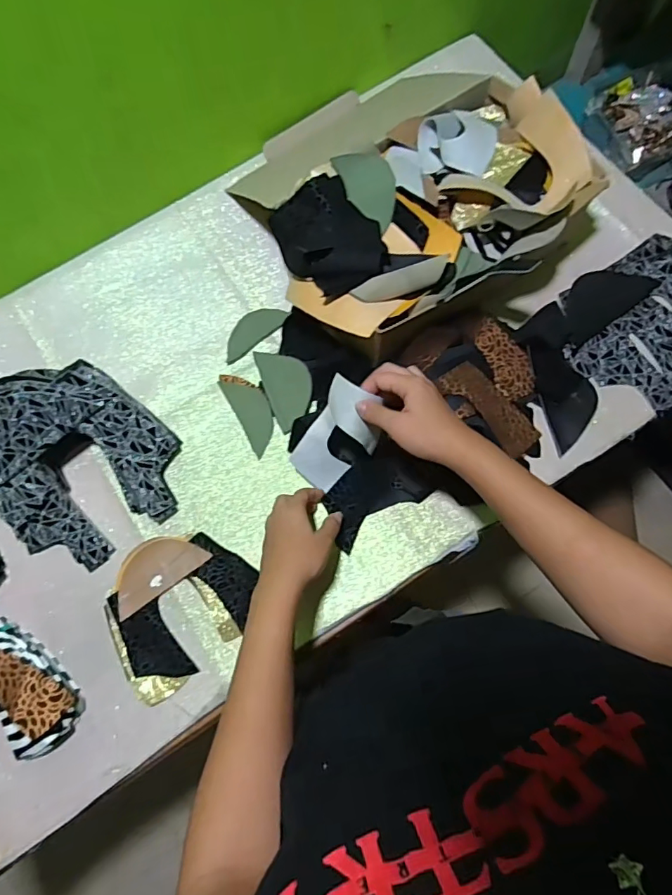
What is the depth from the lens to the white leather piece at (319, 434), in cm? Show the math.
Opposite edges: (366, 390), (311, 486)
True size across the line of sight ≈ 11.5 cm
Apparent size = √((366 − 311)² + (486 − 390)²) = 111 px
Focal length ≈ 500 px
Distance from the camera = focal length × true size ÷ apparent size = 500 × 11.5 ÷ 111 = 51.8 cm
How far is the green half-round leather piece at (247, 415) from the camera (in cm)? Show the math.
Opposite edges: (220, 375), (262, 455)
True size across the line of sight ≈ 11.1 cm
Apparent size = √((262 − 220)² + (455 − 375)²) = 90 px
Distance from the camera = focal length × true size ÷ apparent size = 500 × 11.1 ÷ 90 = 61.7 cm
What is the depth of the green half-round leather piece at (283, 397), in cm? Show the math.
Opposite edges: (256, 352), (287, 432)
True size across the line of sight ≈ 10.6 cm
Apparent size = √((287 − 256)² + (432 − 352)²) = 86 px
Distance from the camera = focal length × true size ÷ apparent size = 500 × 10.6 ÷ 86 = 61.6 cm
